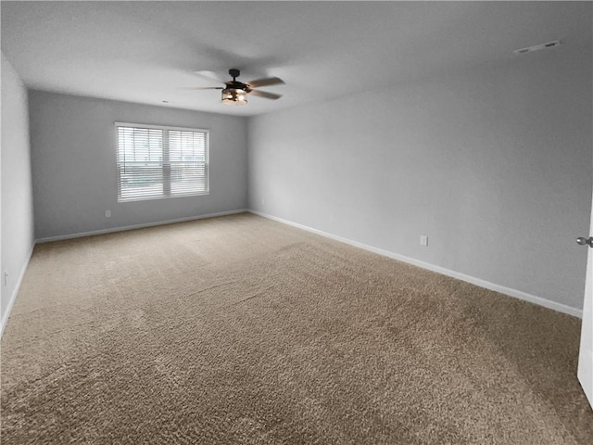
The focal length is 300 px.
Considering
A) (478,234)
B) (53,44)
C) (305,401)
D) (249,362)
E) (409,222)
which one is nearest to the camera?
(305,401)

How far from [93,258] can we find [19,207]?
0.98 metres

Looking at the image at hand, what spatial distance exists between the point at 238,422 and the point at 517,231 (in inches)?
118

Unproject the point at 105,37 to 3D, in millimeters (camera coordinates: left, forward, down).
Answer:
(1579, 2455, -1525)

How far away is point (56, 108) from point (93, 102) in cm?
52

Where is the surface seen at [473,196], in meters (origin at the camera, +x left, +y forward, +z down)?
(-1.94, 3.25, -0.29)

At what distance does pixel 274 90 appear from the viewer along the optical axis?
4211mm

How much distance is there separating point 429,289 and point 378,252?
123 centimetres

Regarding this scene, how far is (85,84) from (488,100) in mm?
4894

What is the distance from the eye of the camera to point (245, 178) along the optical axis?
7.05m

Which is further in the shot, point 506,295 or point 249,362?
point 506,295

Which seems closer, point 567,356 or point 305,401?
point 305,401

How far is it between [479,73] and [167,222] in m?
5.58

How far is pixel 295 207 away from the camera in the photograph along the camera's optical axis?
583 centimetres

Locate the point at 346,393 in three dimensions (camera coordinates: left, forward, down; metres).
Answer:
(-0.29, 1.74, 1.00)

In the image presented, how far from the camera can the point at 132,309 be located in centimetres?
267

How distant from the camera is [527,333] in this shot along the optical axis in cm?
237

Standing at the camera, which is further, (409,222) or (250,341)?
(409,222)

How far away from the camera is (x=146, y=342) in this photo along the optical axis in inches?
86.2

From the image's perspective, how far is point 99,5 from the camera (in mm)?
1952

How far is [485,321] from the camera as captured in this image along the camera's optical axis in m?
2.55

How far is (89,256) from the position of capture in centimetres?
405

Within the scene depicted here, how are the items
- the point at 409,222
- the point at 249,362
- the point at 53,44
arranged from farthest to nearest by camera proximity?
the point at 409,222, the point at 53,44, the point at 249,362
